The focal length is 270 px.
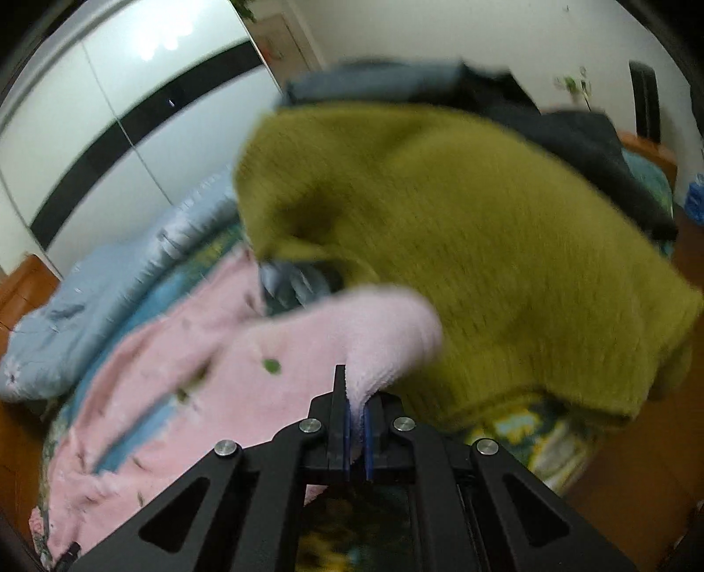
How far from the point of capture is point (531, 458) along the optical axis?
11.7 centimetres

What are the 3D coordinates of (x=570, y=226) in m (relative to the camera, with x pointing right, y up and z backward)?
(0.133, 0.045, -0.117)

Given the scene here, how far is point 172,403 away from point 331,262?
26.1 cm

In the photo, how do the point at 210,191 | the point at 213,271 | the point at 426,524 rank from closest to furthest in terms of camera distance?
1. the point at 426,524
2. the point at 213,271
3. the point at 210,191

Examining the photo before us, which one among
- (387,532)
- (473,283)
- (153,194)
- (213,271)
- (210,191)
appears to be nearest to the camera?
(387,532)

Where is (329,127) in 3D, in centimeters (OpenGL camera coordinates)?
(-1.9, 17.8, -23.5)

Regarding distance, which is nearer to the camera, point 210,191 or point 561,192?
point 561,192

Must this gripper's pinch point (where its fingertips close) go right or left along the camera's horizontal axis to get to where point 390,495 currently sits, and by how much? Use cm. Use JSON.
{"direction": "right", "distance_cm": 2.5}

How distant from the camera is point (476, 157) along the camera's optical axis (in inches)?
6.51

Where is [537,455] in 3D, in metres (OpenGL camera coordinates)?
(0.117, -0.096, -0.116)

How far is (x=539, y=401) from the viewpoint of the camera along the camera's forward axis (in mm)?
134

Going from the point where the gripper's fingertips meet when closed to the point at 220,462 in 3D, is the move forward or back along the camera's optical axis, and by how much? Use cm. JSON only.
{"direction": "back", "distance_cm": 6.6}

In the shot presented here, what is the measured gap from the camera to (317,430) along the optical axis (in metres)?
0.079

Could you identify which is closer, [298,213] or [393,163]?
[393,163]

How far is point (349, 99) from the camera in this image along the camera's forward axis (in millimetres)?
233

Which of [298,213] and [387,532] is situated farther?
[298,213]

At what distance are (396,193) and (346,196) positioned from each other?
0.162 feet

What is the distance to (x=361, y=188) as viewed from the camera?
0.763 feet

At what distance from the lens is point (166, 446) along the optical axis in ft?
0.703

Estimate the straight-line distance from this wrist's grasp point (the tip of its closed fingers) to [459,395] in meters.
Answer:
0.076

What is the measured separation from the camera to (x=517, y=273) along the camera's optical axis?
5.76 inches

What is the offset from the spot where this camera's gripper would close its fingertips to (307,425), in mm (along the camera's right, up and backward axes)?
(-14, -4, 47)

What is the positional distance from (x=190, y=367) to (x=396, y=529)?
0.921 ft

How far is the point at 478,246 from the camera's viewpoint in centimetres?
16.8

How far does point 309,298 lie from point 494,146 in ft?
0.707

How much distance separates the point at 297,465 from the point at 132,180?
207.9 centimetres

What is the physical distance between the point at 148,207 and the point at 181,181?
0.978 feet
